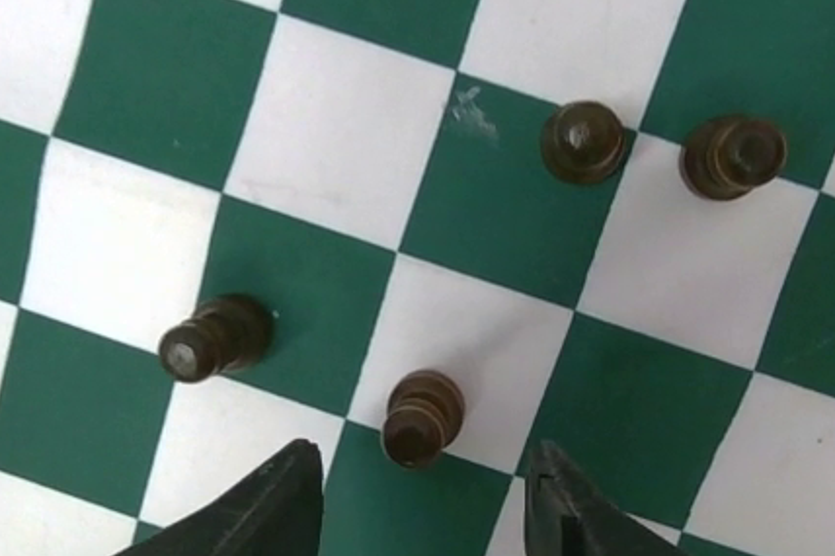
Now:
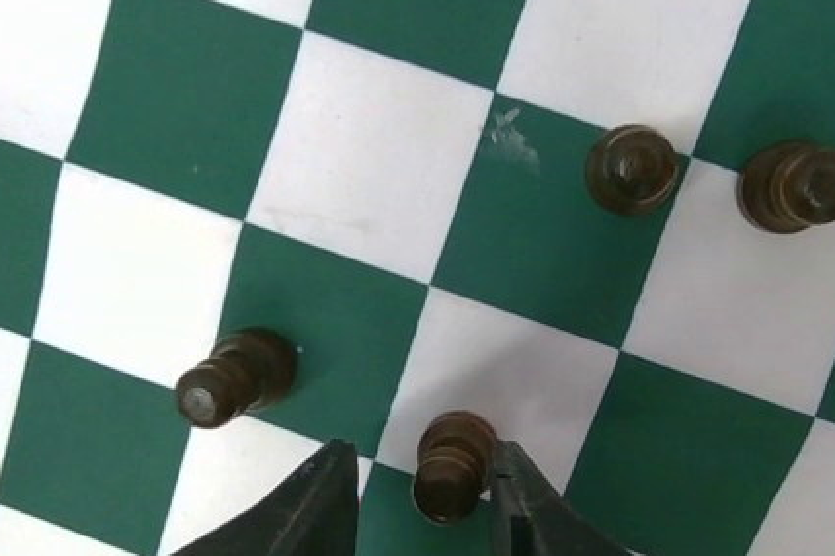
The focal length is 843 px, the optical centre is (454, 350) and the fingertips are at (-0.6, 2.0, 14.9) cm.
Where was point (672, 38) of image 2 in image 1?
[619, 21]
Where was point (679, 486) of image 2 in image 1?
[631, 437]
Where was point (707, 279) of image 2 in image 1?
[653, 244]
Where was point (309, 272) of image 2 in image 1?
[284, 240]
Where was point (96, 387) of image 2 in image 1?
[82, 352]
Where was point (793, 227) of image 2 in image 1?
[730, 193]
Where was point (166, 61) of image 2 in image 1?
[148, 42]
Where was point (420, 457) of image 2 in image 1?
[389, 409]
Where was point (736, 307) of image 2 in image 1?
[680, 269]
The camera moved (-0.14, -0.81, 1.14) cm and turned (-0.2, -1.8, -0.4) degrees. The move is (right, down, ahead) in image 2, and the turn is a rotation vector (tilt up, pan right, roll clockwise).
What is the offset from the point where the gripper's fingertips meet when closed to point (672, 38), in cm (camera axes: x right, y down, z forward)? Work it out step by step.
In image 1: (619, 21)
Lens distortion: small
With the camera's turn undone = (619, 21) rotated by (0.2, 1.8, 0.4) degrees = (649, 17)
Parallax in x = 649 - 672 = -23 px
Pixels from centre = 649 - 454 = 195 px
Depth = (focal length * move right - pixels from centre * move ahead) / parallax = (843 * (-0.14) - 195 * 1.14) / (-23) = (-118.02 - 222.3) / (-23) = -340.32 / (-23) = 14.8 cm
Right of the camera = (x - centre x) * depth / focal length = (672 - 454) * 14.8 / 843 = 3.8 cm
Down from the camera = (y - centre y) * depth / focal length = (38 - 350) * 14.8 / 843 = -5.5 cm
Offset = (right, down, depth) - fingertips = (3.8, -5.5, 14.8) - (-0.6, 2.0, 14.9) = (4.4, -7.5, -0.1) cm
Between the fingers? no
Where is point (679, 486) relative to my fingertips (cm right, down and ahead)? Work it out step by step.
In image 1: (631, 437)
Lens distortion: small
With the camera's turn undone = (631, 437) rotated by (0.2, 1.8, 0.4) degrees = (658, 436)
Parallax in y = 436 - 486 = -50 px
Pixels from centre = 436 - 350 = 86 px
Depth = (focal length * move down - pixels from centre * move ahead) / parallax = (843 * (-0.81) - 86 * 1.14) / (-50) = (-682.83 - 98.04) / (-50) = -780.87 / (-50) = 15.6 cm
Right of the camera = (x - centre x) * depth / focal length = (679 - 454) * 15.6 / 843 = 4.2 cm
Down from the camera = (y - centre y) * depth / focal length = (486 - 350) * 15.6 / 843 = 2.5 cm
Offset = (right, down, depth) - fingertips = (4.2, 2.5, 15.6) - (-0.6, 2.0, 14.9) = (4.8, 0.5, 0.7) cm
Between the fingers? maybe
